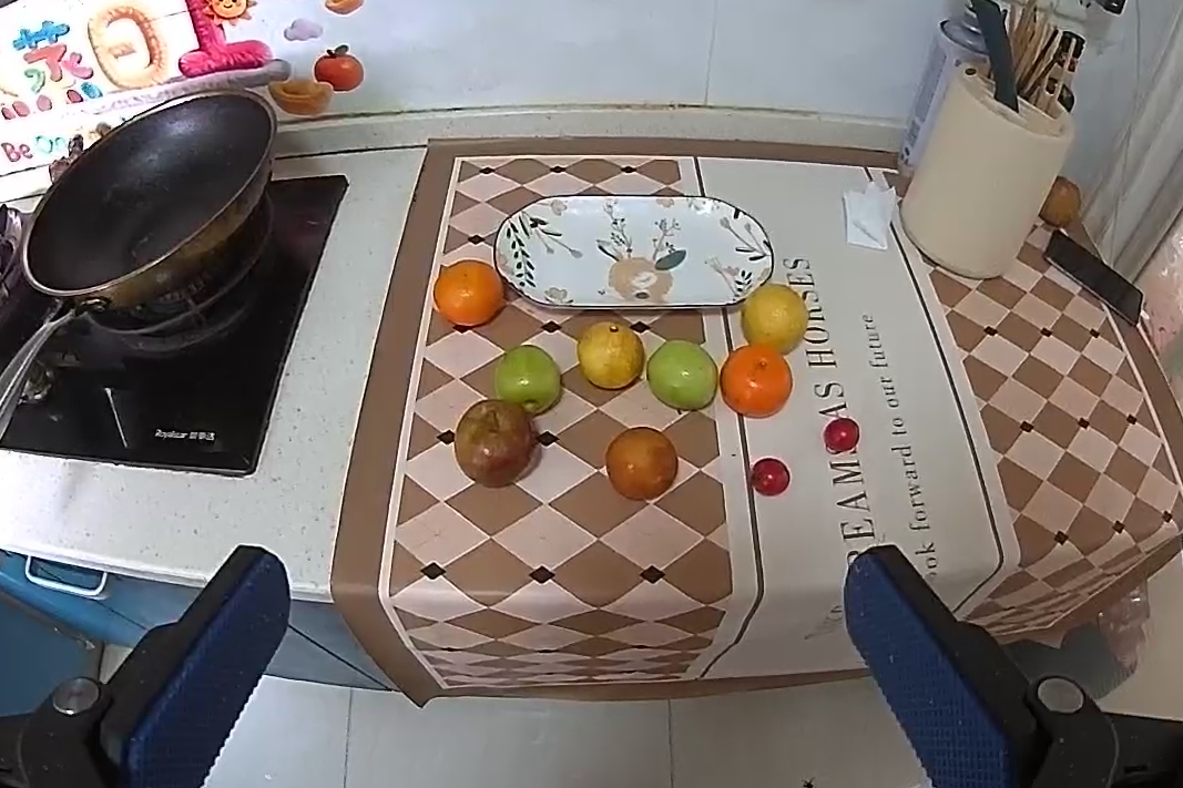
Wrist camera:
- Would a hand coming straight in from the right edge of the frame pass the green apple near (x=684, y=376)'s horizontal position before reaching the brown fruit near (x=493, y=437)'s?
- Yes
- Standing equally far from each, which of the brown fruit near (x=493, y=437) or the oval plate near (x=587, y=252) would call for the shorter focal length to fill the shot?
- The oval plate
- If someone wrote a minus sign in front of their answer for the length of the oval plate near (x=587, y=252) minus the length of the brown fruit near (x=493, y=437), did they err?
- Yes
- Poking the green apple so it drifts toward the brown fruit near (x=493, y=437): left or right side, as the camera sees it?
- Right
